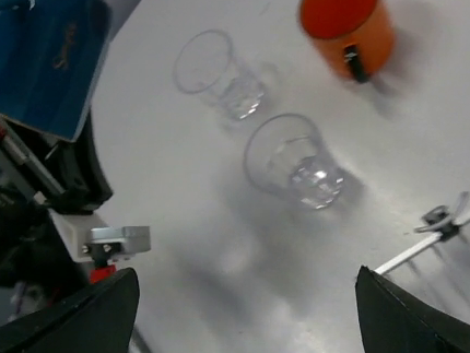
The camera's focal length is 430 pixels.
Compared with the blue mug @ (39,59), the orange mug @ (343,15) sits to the right in the photo.
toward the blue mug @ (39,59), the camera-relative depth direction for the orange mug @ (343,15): closer
